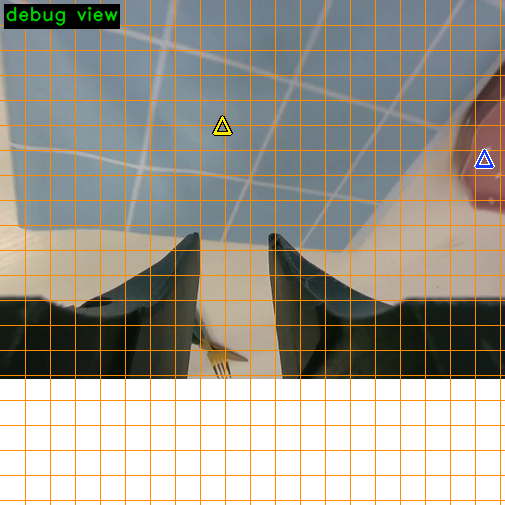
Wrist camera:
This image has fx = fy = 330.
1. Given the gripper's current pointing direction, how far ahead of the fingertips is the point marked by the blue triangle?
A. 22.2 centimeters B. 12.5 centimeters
B
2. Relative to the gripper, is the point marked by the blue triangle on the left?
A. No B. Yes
A
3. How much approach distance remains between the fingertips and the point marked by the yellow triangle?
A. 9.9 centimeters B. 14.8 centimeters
A
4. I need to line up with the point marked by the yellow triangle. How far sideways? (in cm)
Left 0.9 centimeters.
